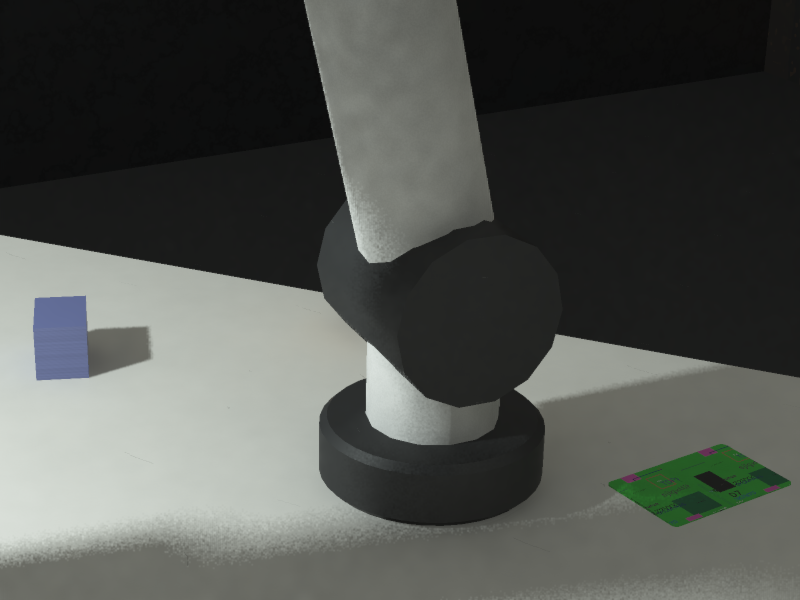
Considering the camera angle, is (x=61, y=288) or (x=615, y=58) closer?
(x=61, y=288)

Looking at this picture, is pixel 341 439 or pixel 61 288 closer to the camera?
pixel 341 439

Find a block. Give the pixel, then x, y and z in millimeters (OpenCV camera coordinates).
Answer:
[61,338], at (-199, 23, 1020)

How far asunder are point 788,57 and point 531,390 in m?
3.65

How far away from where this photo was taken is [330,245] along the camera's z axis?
2.963 ft

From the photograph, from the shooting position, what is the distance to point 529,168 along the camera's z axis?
380.1 centimetres

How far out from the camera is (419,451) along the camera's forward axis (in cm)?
88.4

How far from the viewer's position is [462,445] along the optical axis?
35.07 inches

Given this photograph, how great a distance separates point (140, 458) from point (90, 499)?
0.163 feet

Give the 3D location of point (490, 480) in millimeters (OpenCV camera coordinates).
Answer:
(46, 91, 878)

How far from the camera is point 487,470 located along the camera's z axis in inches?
34.45

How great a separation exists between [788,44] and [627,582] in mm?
3834

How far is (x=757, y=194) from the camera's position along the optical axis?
367.9cm

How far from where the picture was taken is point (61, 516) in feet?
2.90

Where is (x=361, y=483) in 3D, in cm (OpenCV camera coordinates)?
(-2.0, 9.3, 88.4)

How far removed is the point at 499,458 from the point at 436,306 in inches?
3.71

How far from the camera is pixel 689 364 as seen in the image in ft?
3.51

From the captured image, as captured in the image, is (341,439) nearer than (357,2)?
No
